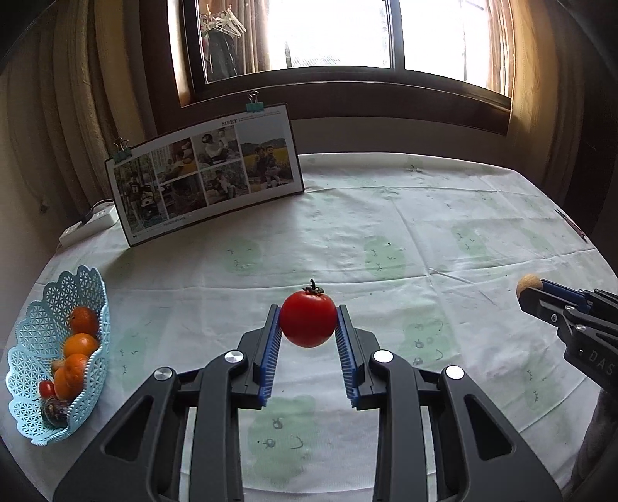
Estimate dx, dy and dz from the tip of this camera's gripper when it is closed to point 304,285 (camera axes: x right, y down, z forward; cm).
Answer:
(-0.2, -0.4, 8.7)

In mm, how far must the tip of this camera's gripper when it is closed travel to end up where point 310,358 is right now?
54

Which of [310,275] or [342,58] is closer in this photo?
[310,275]

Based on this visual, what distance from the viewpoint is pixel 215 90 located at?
639mm

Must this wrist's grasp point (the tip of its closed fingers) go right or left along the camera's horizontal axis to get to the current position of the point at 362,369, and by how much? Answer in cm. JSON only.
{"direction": "right", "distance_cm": 1.9}

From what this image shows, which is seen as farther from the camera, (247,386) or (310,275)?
(310,275)

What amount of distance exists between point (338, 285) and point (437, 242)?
135 mm

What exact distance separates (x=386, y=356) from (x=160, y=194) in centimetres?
34.4

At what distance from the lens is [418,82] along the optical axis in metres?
0.610

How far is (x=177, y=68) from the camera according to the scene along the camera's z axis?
0.495 metres

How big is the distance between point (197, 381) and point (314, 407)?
0.099 meters

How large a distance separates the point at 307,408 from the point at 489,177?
55.1cm

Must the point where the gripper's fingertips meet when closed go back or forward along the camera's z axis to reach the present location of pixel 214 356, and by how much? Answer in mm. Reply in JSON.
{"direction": "forward", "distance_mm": 36}

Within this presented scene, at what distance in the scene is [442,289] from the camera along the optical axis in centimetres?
19.7

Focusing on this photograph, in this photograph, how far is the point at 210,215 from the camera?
32.5cm

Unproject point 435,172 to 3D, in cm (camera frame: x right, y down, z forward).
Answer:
(25.1, -15.6, 39.5)

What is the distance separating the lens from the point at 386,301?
19.7 centimetres

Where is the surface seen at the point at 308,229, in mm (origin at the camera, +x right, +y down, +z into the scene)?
(2, -28, 283)

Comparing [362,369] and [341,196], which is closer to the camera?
[362,369]

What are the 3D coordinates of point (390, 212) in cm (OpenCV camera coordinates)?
(11.2, -5.4, 30.0)

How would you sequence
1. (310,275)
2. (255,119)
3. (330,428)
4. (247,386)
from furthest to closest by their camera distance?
(255,119), (310,275), (330,428), (247,386)

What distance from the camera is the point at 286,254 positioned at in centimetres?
25.2

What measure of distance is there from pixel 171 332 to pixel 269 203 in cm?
22.6

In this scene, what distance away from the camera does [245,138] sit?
30.5cm

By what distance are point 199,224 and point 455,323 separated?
13.29 inches

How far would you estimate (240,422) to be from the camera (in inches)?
4.95

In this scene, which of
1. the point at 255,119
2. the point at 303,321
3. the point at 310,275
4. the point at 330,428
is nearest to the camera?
the point at 303,321
